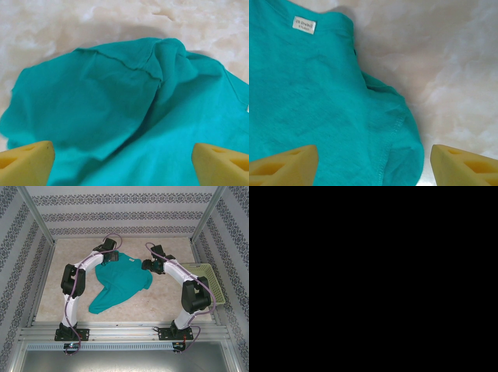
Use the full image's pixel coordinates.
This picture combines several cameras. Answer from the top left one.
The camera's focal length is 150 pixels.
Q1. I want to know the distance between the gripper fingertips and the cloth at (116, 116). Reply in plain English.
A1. From the fingertips, the distance to the cloth at (116, 116) comes to 5.9 cm.

